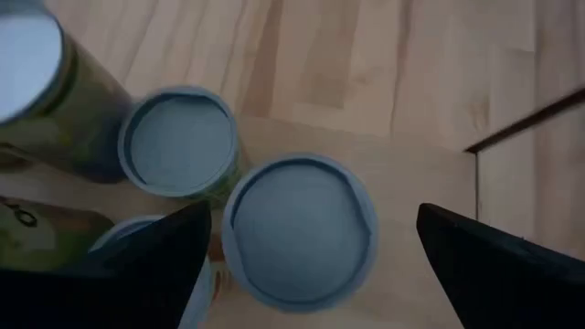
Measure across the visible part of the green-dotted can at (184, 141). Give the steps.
Actual size ≈ 6.3 cm
Endpoints: (173, 197), (196, 88)
Apparent size = √((196 - 173)² + (197 - 88)²) = 111 px
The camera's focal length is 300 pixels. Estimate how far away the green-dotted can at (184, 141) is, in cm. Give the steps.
Distance from the camera = focal length × actual size / apparent size = 300 × 6.3 / 111 = 17.0 cm
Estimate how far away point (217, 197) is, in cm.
17.6
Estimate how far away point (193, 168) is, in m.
0.160
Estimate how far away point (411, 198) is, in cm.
21.2
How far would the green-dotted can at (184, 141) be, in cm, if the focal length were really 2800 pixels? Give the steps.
Distance from the camera = focal length × actual size / apparent size = 2800 × 6.3 / 111 = 158.9 cm
